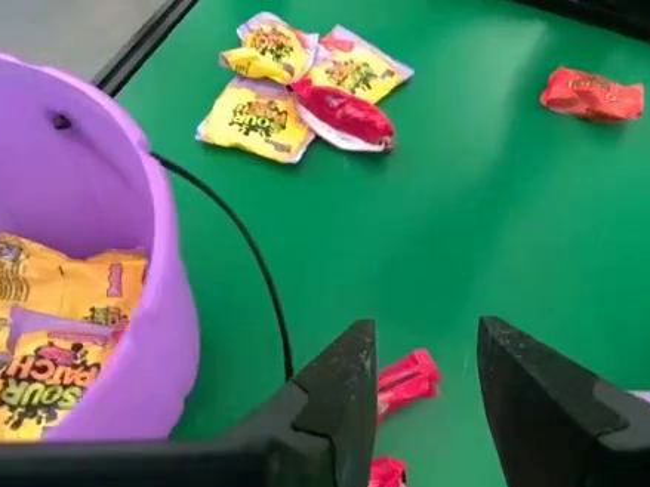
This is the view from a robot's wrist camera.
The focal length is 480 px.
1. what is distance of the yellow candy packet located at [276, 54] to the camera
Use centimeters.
36.3 centimeters
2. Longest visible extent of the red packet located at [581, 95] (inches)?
3.1 inches
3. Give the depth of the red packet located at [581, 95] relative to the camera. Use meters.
0.392 meters
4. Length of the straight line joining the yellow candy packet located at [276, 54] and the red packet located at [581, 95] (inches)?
9.7 inches
